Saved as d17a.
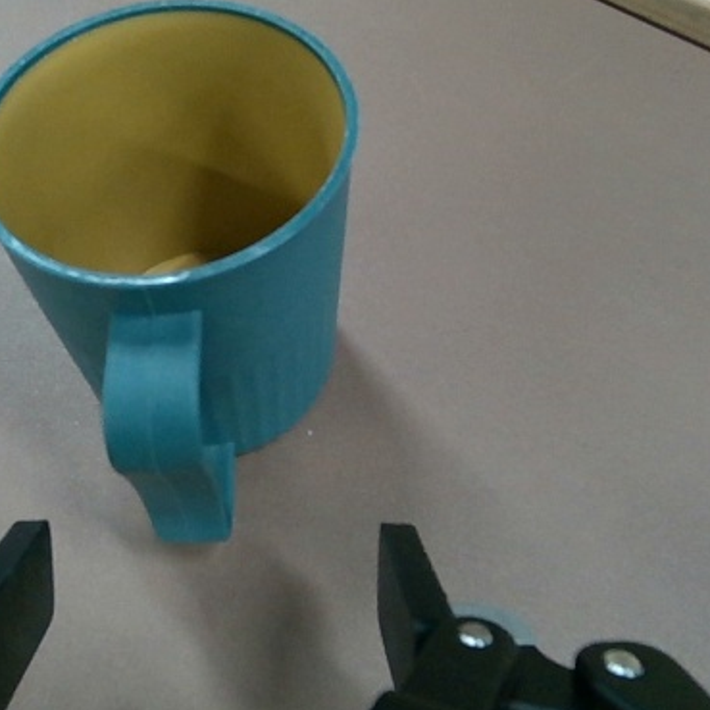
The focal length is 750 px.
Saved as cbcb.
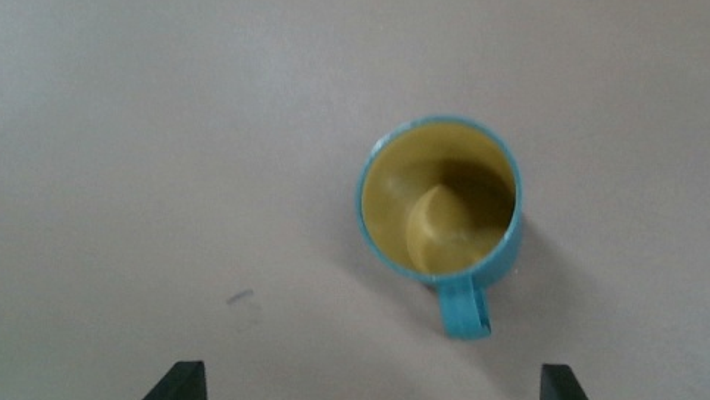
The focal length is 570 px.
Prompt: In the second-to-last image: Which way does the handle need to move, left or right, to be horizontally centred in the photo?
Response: Right.

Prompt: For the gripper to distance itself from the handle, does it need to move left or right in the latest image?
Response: Left.

